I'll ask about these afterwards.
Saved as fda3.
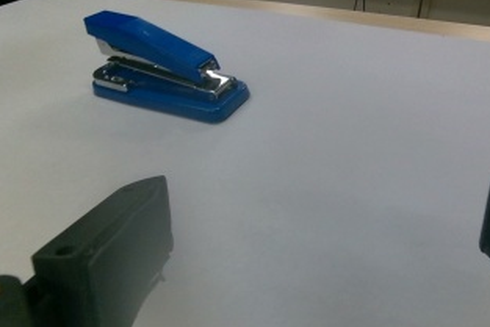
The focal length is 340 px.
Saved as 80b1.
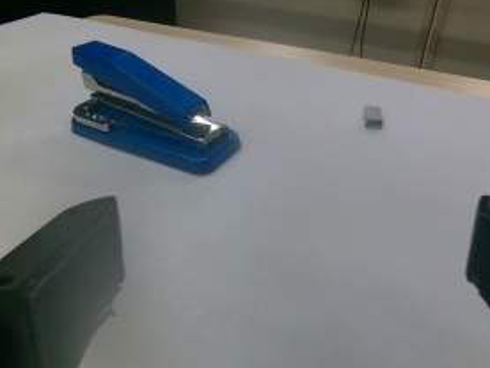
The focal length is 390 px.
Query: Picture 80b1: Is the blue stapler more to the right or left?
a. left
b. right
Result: a
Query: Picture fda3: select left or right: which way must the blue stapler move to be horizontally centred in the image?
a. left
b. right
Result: b
